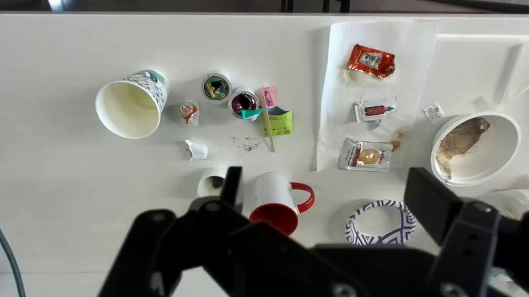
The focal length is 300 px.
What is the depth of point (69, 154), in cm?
59.6
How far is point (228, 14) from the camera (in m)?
0.47
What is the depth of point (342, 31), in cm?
48.3
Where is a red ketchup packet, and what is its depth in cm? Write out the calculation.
Pixel: (372, 61)
Edge pixels: (351, 55), (395, 68)
Size in pixels = sqrt((395 - 351)**2 + (68 - 55)**2) = 46 px
Actual size ~ 7.9 cm
Distance from the camera = focal length * actual size / size in pixels = 300 * 7.9 / 46 = 51.5 cm
